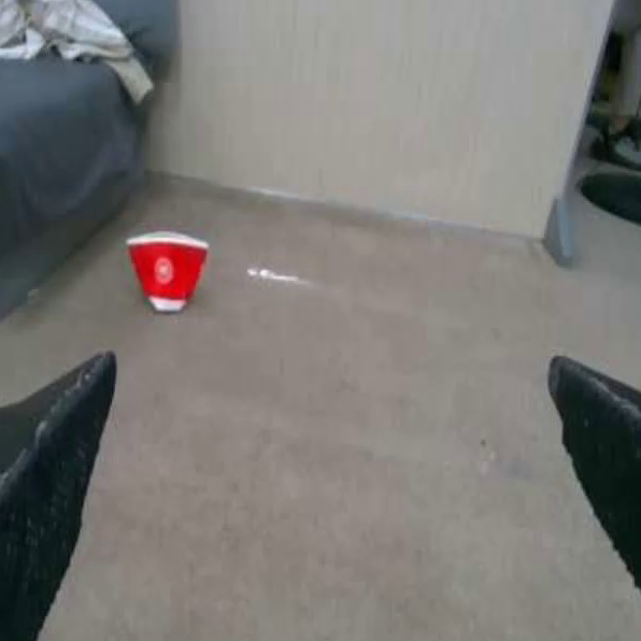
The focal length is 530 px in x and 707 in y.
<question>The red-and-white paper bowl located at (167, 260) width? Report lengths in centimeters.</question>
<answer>12.8 centimeters</answer>
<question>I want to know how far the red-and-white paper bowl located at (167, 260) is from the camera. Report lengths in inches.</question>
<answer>39.4 inches</answer>
